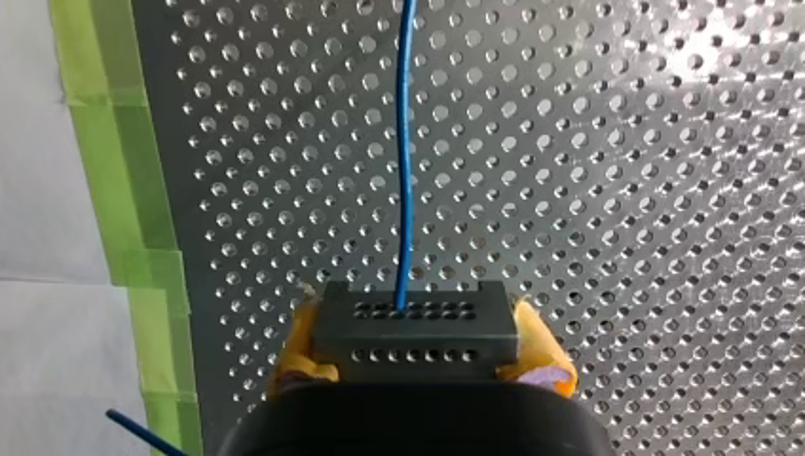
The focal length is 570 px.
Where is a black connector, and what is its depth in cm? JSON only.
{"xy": [414, 322], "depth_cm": 12.0}
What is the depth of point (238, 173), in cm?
35.4
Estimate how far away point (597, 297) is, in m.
0.36
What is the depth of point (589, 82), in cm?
32.3
